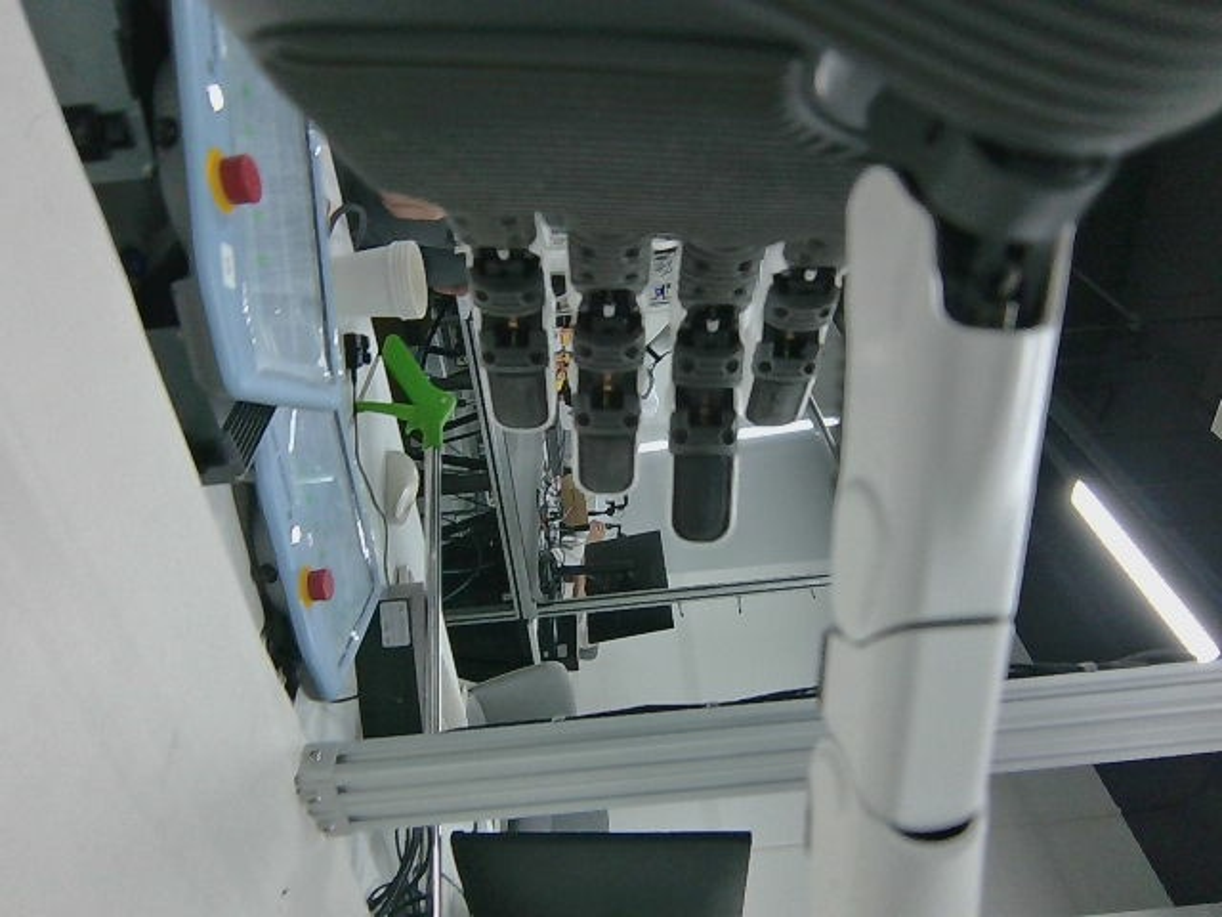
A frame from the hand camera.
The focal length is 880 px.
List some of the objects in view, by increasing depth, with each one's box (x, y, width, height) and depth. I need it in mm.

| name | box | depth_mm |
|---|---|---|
| aluminum profile beam | [298, 663, 924, 170] | 591 |
| white paper cup | [332, 241, 96, 84] | 901 |
| black monitor | [453, 831, 297, 86] | 972 |
| green plastic clamp | [355, 334, 101, 115] | 1106 |

